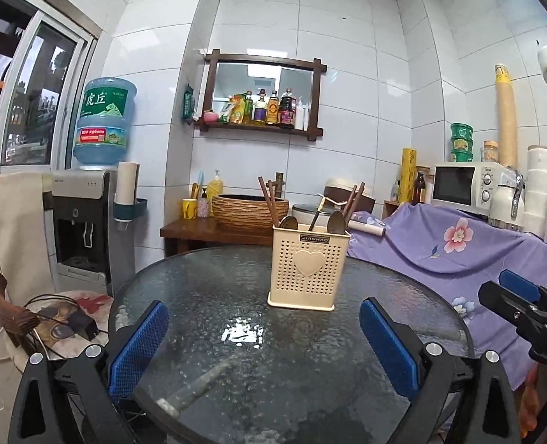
What's the depth of the spot at pixel (153,81) in this frame? Tell me briefly.
Its depth is about 91.2 cm.
What's the depth of the spot at pixel (407,298) in this frame? Tell me briefly.
Its depth is about 51.0 cm.
What's the depth of the spot at pixel (91,376) in this frame? Tell me briefly.
Its depth is about 4.7 cm.
What's the depth of the spot at pixel (351,144) in this frame? Tell me briefly.
Its depth is about 144.3 cm.
What's the depth of the spot at pixel (179,123) in this frame? Tell me briefly.
Its depth is about 108.0 cm.
What's the depth of the spot at pixel (171,63) in this frame? Tell me briefly.
Its depth is about 90.4 cm.
